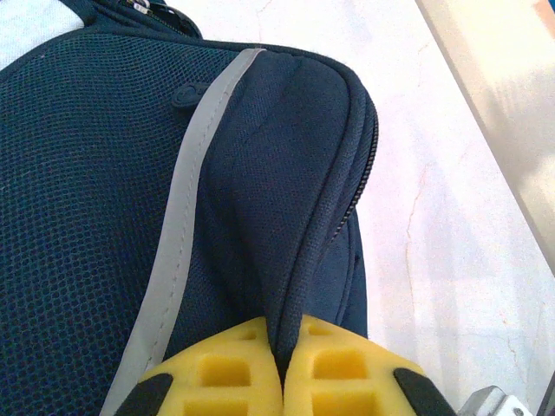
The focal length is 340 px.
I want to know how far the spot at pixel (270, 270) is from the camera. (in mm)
75
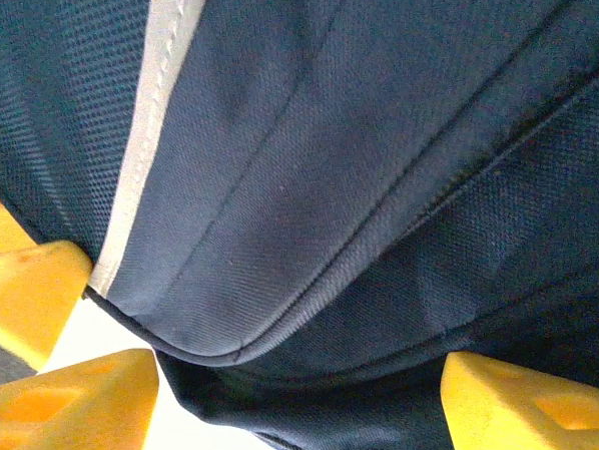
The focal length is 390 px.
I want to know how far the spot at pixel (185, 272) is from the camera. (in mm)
112
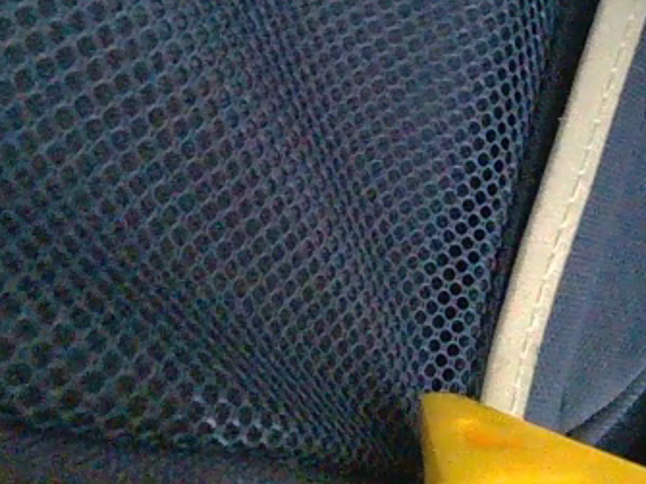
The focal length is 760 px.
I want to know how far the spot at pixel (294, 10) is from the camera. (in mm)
83
